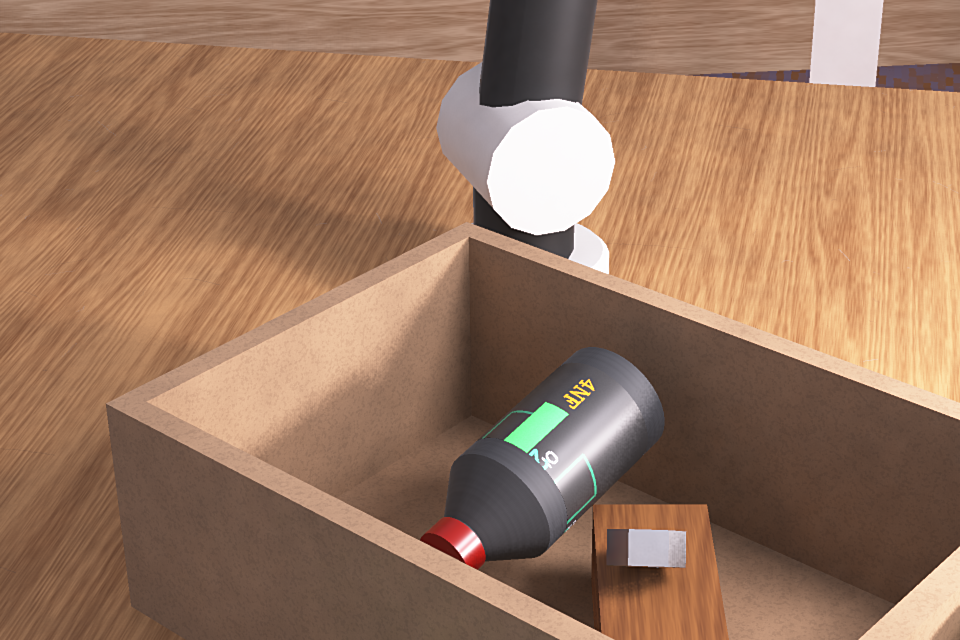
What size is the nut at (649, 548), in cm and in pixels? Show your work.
True size ≈ 3.6 cm
Endpoints: (607, 547), (685, 549)
Size in pixels = √((685 - 607)² + (549 - 547)²) = 78 px
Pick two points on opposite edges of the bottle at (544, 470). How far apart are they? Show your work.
True size ≈ 6.1 cm
Endpoints: (497, 422), (584, 511)
Size in pixels = √((584 - 497)² + (511 - 422)²) = 124 px
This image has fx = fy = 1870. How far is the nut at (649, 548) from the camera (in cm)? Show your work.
Depth = focal length · true size / size in pixels = 1870 · 3.6 / 78 = 86.3 cm
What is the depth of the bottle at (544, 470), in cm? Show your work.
Depth = focal length · true size / size in pixels = 1870 · 6.1 / 124 = 92.0 cm
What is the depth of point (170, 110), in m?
1.532
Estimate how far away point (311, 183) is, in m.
1.401
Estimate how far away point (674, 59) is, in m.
3.573
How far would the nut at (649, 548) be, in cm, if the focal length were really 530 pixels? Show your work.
Depth = focal length · true size / size in pixels = 530 · 3.6 / 78 = 24.5 cm
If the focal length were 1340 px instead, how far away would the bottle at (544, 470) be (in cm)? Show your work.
Depth = focal length · true size / size in pixels = 1340 · 6.1 / 124 = 65.9 cm
